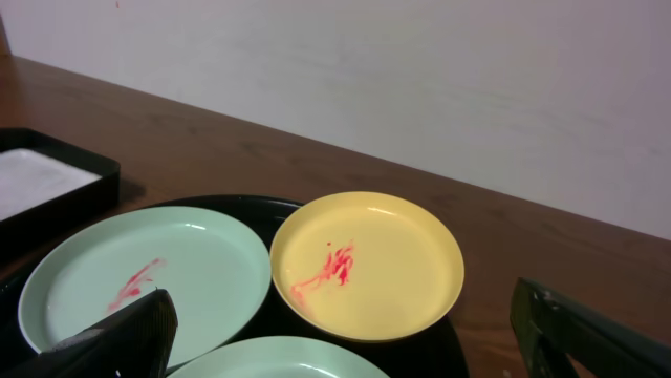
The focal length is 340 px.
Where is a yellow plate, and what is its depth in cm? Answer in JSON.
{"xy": [367, 261], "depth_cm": 34.7}
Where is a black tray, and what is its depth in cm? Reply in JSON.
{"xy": [425, 355], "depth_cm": 27.9}
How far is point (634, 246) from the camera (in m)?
0.510
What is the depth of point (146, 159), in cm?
48.8
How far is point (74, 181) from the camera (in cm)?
40.0
